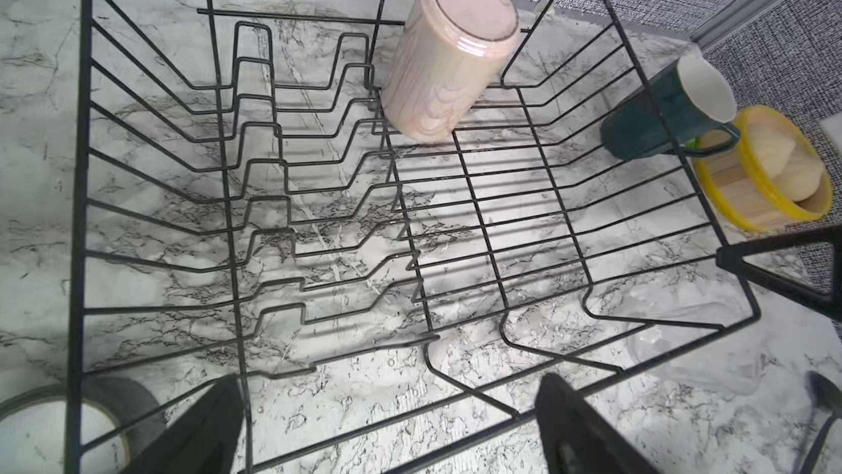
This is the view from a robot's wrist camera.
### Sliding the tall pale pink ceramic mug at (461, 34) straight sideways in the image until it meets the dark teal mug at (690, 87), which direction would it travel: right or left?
right

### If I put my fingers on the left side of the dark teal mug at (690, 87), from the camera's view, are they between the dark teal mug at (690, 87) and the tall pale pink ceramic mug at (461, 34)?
yes

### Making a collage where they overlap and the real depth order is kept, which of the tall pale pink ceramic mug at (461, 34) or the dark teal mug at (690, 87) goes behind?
the dark teal mug

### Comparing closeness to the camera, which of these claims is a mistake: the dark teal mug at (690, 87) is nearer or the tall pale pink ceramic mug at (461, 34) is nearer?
the dark teal mug is nearer

